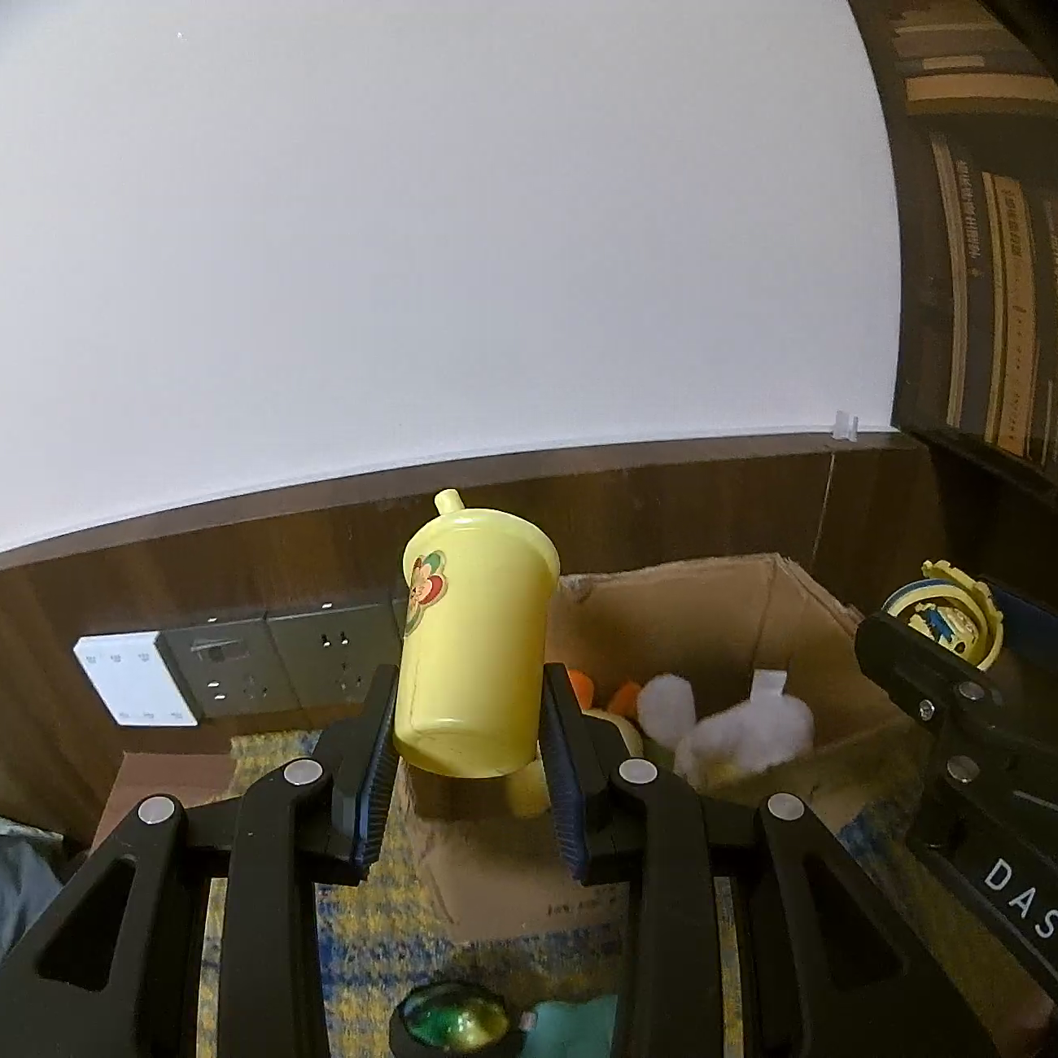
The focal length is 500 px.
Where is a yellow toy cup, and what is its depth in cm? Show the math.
Pixel: (481, 574)
Opposite edges: (453, 777), (488, 509)
Span in the image = sqrt((488 - 453)^2 + (777 - 509)^2) = 270 px
True span ≈ 6.2 cm
Distance from the camera = focal length * true span / span in the image = 500 * 6.2 / 270 = 11.5 cm
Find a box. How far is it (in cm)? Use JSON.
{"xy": [711, 622], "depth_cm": 29.2}
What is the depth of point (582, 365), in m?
0.29
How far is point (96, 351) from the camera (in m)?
0.24
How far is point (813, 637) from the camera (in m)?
0.24
